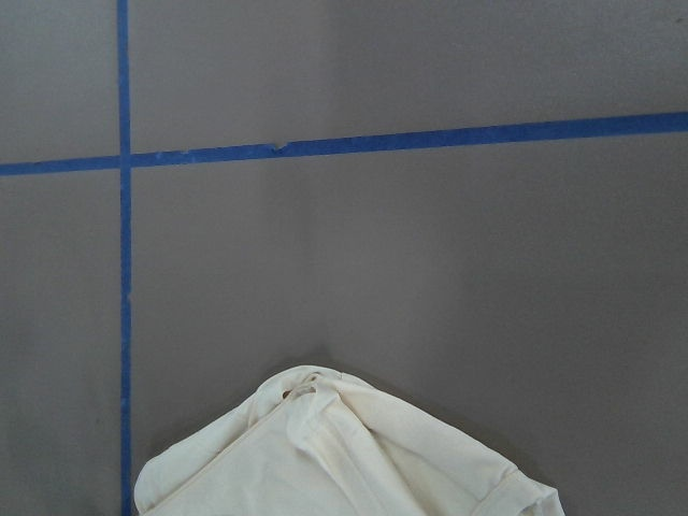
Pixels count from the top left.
Looking through the camera, the point at x=74, y=152 is about 39.2 centimeters away.
The depth of the point at x=462, y=152 is 29.1 centimeters.
The camera sees the point at x=270, y=452 at a depth of 32.4 centimeters.
The vector from the point at x=462, y=152 to the point at x=216, y=65 has a length of 18.2 centimeters.
In this image, the depth of the point at x=612, y=280 is roughly 26.7 centimeters.
The straight-line distance between the point at x=612, y=280 and the point at x=270, y=452 is 23.1 centimeters.
In camera coordinates, the point at x=216, y=65 has a depth of 34.5 centimeters.
